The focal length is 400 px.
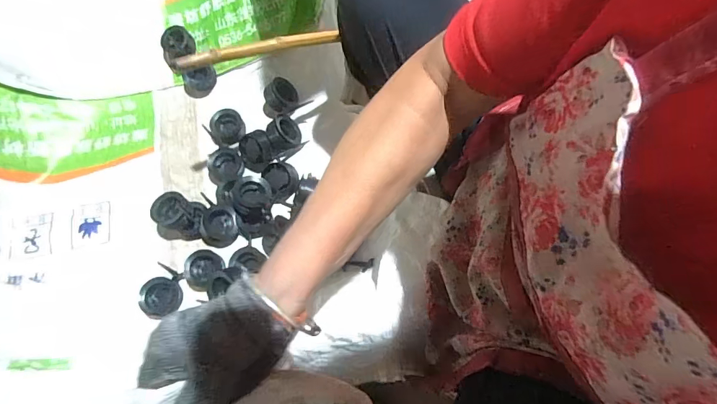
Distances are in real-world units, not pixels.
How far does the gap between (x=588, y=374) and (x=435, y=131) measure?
184 mm

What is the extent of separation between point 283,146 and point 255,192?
10.2 cm

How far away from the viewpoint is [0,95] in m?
0.701

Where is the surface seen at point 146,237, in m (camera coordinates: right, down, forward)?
(-0.365, 0.062, 0.694)

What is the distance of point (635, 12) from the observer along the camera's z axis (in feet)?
0.582

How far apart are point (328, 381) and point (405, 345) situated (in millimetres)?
222

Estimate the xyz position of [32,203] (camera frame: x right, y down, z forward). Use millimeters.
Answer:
(-575, 3, 710)

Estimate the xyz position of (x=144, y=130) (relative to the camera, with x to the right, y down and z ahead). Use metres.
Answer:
(-0.408, -0.136, 0.769)

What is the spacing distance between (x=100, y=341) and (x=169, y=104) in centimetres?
45.7

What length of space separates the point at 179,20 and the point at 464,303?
80.0 cm

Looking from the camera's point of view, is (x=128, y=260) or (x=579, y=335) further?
(x=128, y=260)

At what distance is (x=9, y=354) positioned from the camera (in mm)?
591

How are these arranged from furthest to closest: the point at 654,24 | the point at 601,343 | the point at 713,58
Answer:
the point at 601,343
the point at 654,24
the point at 713,58

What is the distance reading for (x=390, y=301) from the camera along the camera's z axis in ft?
1.574

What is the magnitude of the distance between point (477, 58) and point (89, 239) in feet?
2.359

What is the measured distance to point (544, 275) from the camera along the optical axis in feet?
0.849

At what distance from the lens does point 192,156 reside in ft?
2.449

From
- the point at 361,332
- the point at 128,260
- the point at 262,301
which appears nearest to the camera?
the point at 262,301

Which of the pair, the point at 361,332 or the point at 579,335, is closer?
the point at 579,335

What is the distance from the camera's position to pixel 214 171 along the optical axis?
72.0 centimetres

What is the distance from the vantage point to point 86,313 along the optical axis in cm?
62.7

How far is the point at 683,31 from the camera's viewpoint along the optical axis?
161 millimetres

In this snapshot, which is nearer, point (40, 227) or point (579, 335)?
point (579, 335)
